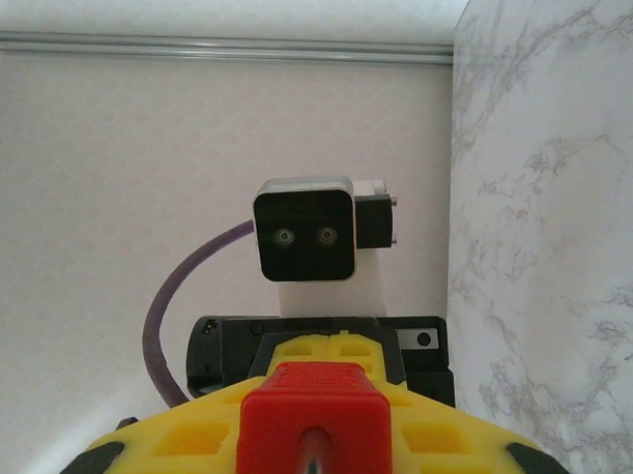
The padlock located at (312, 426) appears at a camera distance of 5.6 centimeters.
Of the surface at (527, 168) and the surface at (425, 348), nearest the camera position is the surface at (425, 348).
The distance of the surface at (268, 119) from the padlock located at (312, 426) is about 80.8 centimeters.
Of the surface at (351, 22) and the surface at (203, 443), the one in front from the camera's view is the surface at (203, 443).
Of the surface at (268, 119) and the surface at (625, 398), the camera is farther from the surface at (268, 119).
